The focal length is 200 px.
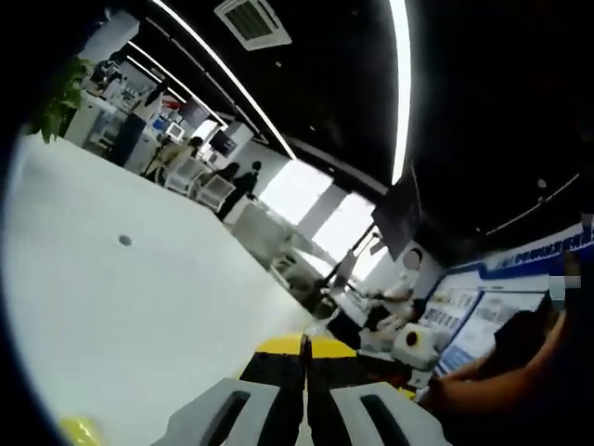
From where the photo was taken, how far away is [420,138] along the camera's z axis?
2.060m

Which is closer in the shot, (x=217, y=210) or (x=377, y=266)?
(x=217, y=210)

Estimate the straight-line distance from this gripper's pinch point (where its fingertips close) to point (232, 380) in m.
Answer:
0.072

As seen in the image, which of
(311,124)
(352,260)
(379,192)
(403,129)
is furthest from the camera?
(379,192)

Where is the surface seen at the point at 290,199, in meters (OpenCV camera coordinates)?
(-0.486, -1.241, 5.468)

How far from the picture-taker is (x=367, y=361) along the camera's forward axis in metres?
0.276

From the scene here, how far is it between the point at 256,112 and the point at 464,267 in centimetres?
606.1

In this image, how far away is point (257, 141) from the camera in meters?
6.123

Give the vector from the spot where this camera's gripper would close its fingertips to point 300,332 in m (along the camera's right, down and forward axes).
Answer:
(-0.021, 0.255, 0.506)

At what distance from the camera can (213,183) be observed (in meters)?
2.689

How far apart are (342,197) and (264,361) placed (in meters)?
5.319

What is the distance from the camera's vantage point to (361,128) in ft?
9.248

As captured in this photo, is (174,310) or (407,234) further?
(407,234)

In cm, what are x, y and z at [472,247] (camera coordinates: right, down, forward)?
(322.3, 8.4, 282.2)

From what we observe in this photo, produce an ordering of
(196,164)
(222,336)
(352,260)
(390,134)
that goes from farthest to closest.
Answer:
1. (390,134)
2. (196,164)
3. (352,260)
4. (222,336)

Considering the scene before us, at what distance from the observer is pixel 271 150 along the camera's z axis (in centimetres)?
593.1

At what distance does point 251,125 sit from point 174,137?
3.528 meters

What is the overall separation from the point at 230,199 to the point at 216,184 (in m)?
0.579

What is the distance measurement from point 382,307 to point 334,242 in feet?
9.884

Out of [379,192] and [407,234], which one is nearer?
[407,234]

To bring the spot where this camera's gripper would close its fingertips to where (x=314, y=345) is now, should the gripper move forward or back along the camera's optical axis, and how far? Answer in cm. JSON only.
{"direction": "back", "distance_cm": 3.2}

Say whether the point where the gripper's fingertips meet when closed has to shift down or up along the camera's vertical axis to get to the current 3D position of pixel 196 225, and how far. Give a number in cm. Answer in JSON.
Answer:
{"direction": "up", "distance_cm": 13.1}

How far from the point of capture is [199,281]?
18.49 inches

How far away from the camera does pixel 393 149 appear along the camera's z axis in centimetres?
277.0

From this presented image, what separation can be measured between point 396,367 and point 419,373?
1.68 inches

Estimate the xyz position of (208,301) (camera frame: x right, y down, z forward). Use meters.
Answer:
(-0.245, 0.144, 0.429)

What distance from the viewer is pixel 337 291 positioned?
105.8 cm
